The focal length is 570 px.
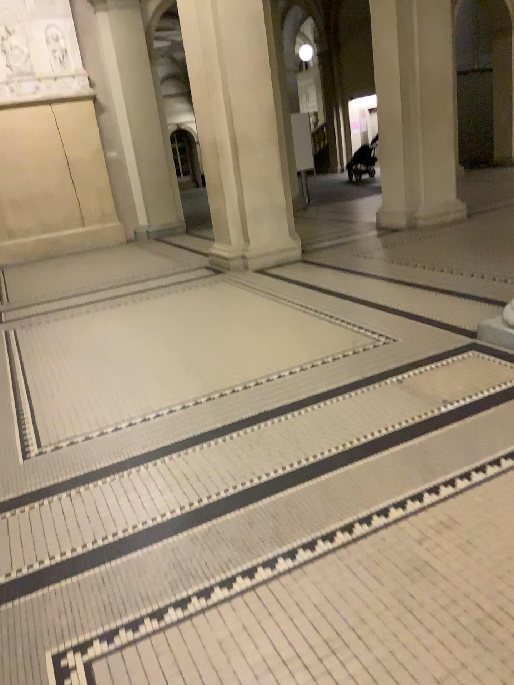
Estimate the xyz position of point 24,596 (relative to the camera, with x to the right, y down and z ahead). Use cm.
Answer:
(-79, 90, 195)

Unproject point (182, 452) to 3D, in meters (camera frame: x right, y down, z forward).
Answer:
(-0.36, 0.58, 2.80)

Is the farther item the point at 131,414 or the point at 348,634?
the point at 131,414

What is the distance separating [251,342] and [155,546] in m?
2.24

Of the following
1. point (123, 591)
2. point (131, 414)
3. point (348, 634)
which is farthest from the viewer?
point (131, 414)

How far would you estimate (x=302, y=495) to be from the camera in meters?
2.31

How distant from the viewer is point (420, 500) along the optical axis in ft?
7.13

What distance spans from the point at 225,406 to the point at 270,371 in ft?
1.69

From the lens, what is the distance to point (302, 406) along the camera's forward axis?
3096 millimetres

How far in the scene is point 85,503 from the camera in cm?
248

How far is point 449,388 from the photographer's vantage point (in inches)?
120

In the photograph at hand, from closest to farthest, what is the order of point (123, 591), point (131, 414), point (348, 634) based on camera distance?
point (348, 634) < point (123, 591) < point (131, 414)

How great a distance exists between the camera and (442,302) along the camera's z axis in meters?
4.54

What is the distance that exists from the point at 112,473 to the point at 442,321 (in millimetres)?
2600

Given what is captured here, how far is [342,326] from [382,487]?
2.11 m

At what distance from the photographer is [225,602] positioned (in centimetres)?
182

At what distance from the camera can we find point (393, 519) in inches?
82.3

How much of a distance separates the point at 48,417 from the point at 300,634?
2.28m

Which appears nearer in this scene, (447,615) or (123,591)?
(447,615)

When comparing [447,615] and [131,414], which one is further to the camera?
[131,414]

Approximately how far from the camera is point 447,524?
79.8 inches

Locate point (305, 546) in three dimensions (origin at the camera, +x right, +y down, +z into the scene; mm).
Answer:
(174, 745, 2010)

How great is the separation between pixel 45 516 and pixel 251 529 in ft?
3.05
